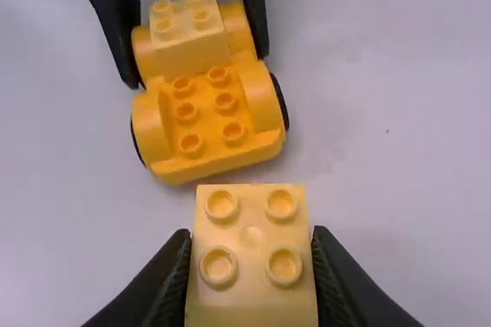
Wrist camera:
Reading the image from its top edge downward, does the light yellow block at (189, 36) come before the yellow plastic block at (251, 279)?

yes

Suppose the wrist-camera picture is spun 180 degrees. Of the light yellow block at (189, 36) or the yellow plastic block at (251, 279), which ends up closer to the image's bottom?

the light yellow block

